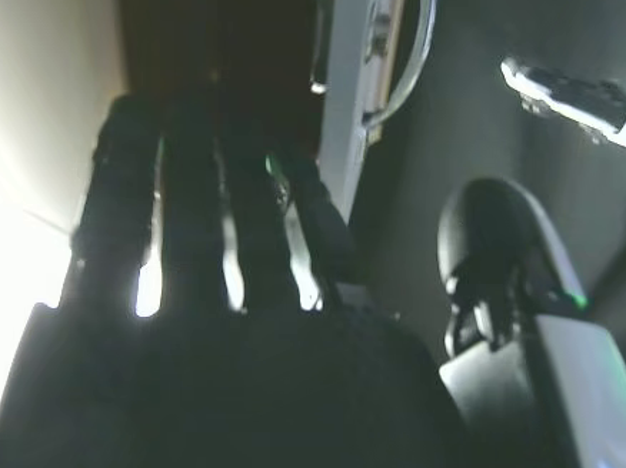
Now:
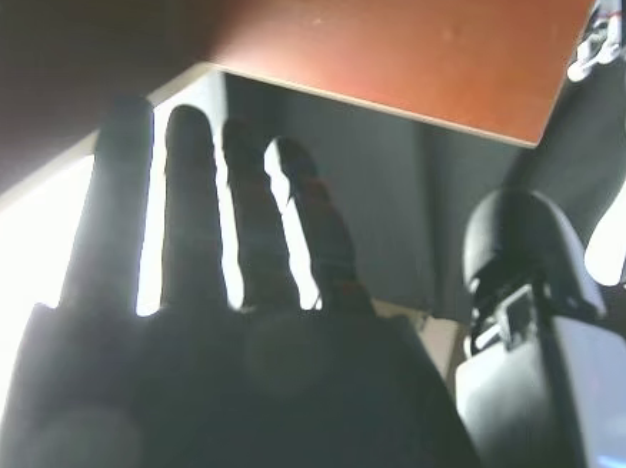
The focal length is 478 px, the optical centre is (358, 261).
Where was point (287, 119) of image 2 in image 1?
[394, 194]
